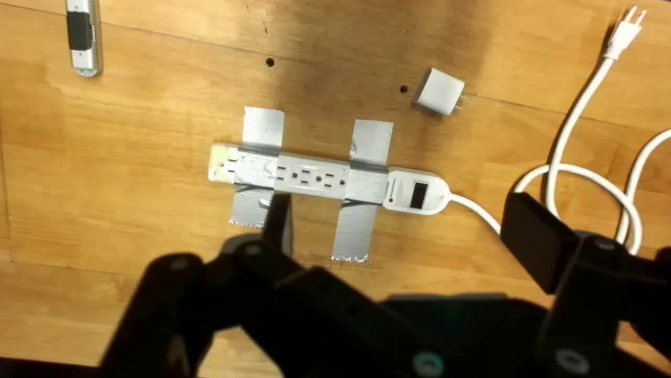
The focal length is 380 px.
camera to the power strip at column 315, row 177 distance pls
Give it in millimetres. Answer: 453
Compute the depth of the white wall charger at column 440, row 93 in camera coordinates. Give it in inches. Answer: 17
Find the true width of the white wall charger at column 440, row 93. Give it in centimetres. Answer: 5
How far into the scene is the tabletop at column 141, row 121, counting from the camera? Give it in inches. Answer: 18
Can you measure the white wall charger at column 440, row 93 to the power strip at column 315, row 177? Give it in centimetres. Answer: 17
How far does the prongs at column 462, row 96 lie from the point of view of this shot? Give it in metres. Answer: 0.46
